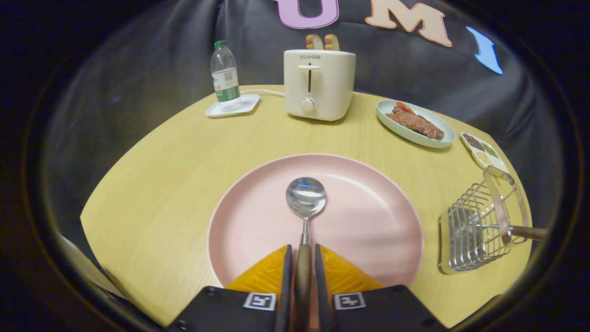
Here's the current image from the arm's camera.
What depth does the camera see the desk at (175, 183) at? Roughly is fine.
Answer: It's roughly 24 cm from the lens.
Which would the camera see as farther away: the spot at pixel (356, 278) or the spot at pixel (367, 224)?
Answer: The spot at pixel (367, 224).
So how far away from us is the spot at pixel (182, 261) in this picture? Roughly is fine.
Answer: I'd estimate 15 cm.
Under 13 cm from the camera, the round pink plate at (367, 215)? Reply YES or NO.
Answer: NO
